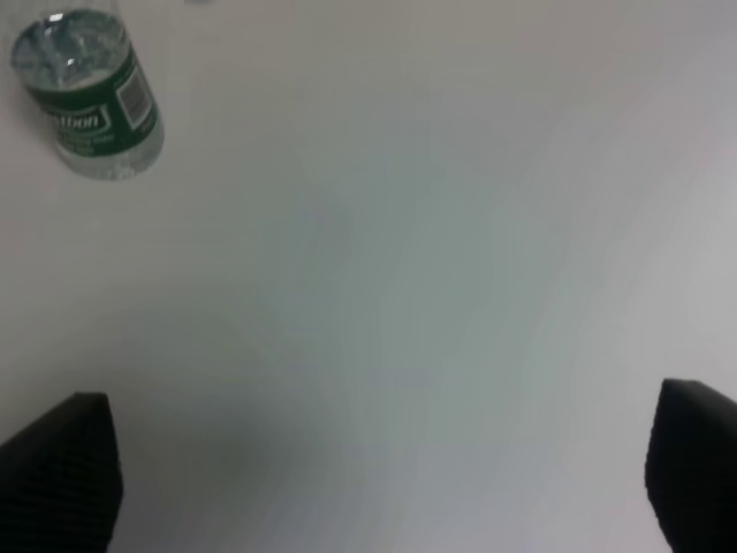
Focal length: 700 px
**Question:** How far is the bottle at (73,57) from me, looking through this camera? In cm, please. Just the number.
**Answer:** 33.4

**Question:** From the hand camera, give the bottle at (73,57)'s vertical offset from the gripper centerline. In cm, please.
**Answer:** 4.0 up

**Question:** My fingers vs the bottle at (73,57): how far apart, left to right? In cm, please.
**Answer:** 13.5 to the left

